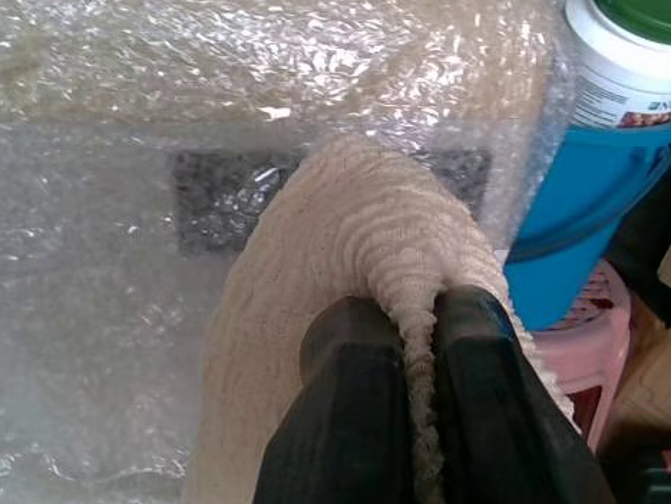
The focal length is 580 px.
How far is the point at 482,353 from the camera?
0.07 meters

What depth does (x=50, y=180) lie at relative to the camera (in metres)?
0.23

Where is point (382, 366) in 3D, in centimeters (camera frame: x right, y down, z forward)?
(0.5, 1.3, 6.6)

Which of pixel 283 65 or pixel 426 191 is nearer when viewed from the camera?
pixel 426 191

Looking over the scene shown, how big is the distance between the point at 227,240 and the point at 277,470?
20.8cm

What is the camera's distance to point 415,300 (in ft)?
0.27

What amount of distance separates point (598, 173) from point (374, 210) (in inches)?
18.25

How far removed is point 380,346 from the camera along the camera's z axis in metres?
0.07

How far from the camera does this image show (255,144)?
9.61 inches

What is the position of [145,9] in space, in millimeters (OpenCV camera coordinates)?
(-69, -88, 217)

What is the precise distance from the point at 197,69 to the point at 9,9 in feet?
0.21

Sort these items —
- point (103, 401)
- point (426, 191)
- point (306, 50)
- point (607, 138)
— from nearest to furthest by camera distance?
1. point (426, 191)
2. point (306, 50)
3. point (103, 401)
4. point (607, 138)

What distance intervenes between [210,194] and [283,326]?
15.0cm

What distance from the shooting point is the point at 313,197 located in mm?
123

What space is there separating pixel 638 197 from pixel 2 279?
49.5cm

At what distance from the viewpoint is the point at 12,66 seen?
0.21 metres

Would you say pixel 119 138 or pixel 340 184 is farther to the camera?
pixel 119 138

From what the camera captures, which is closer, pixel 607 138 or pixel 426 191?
pixel 426 191

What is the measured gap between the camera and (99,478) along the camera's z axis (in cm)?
30.7

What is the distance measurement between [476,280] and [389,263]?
0.048 feet

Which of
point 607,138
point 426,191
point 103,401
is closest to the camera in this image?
point 426,191

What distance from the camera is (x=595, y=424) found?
29.83 inches

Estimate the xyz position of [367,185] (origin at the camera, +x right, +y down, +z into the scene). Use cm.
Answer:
(0.6, -1.2, 11.1)
